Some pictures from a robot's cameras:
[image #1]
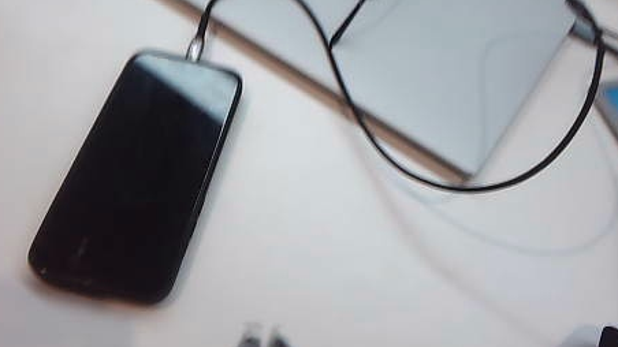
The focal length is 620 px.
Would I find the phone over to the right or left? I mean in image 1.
left
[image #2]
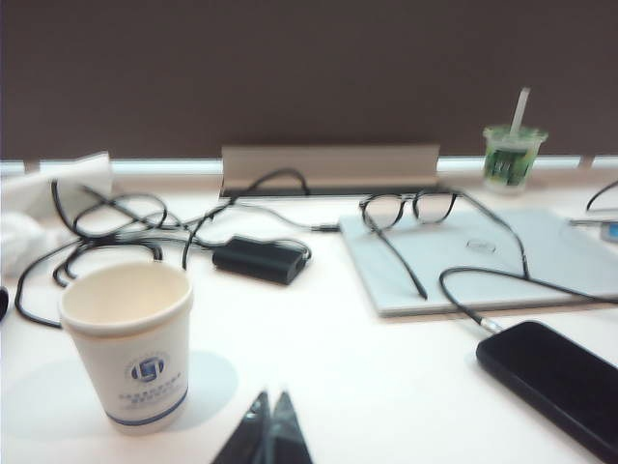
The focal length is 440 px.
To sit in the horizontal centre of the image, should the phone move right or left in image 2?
left
